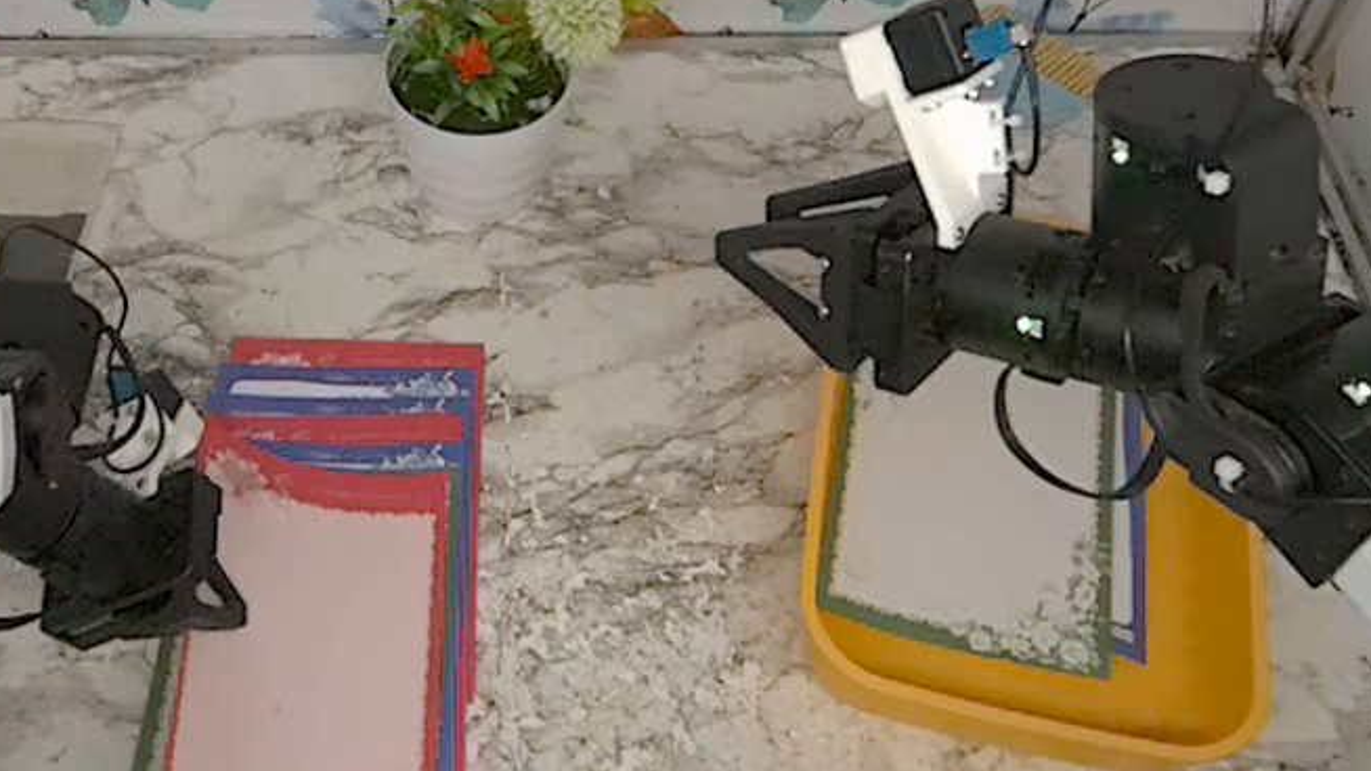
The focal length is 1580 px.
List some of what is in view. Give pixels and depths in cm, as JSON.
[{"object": "potted flower plant", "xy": [481, 59], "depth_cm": 101.2}]
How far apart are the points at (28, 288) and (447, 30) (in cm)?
33.3
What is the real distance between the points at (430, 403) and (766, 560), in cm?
23.4
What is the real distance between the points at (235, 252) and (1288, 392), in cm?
74.2
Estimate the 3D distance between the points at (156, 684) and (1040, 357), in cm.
54.1
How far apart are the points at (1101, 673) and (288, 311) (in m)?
0.55
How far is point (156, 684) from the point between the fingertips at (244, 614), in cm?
6.6
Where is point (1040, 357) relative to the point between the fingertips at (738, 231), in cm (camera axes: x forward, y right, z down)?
-9.5, 9.8, 4.5
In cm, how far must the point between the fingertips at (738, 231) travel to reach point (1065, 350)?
14.9
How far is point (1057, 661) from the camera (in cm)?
91.1
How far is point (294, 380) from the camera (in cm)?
104.1
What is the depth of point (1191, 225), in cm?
52.9
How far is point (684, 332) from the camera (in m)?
1.06
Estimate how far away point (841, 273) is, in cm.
61.6
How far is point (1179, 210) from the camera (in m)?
0.53
